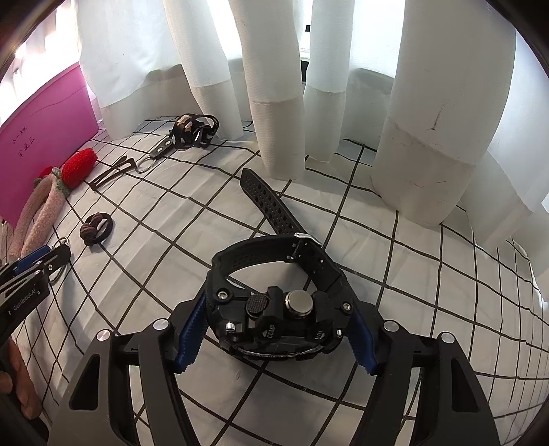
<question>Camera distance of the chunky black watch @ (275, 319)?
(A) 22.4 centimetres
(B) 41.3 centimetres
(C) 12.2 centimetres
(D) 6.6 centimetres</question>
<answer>D</answer>
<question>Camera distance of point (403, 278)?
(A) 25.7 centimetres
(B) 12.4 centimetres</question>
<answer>B</answer>
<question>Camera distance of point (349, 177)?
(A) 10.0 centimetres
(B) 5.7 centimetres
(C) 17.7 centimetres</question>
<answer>C</answer>
